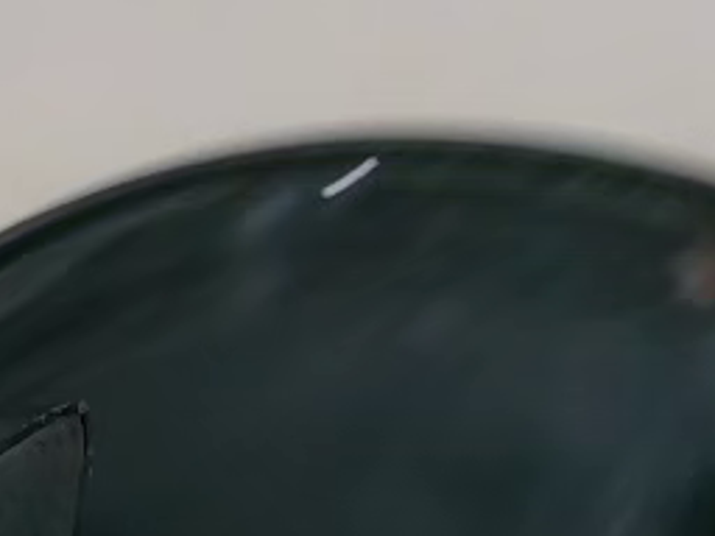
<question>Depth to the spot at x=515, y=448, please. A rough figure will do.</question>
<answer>11 centimeters from the camera.</answer>
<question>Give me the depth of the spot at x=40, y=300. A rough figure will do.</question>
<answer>Approximately 12 centimeters.</answer>
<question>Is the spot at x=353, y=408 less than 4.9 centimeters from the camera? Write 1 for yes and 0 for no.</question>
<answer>0</answer>
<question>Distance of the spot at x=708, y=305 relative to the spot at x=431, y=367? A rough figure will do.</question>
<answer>Roughly 3 centimeters in a straight line.</answer>
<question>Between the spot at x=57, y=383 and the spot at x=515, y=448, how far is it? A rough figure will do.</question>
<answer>Best guess: 5 centimeters.</answer>
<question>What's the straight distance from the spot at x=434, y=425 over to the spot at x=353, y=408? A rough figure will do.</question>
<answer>Somewhere around 1 centimeter.</answer>
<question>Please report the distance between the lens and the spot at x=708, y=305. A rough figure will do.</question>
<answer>Somewhere near 12 centimeters.</answer>
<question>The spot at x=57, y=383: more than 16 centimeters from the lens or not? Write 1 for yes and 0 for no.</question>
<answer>0</answer>
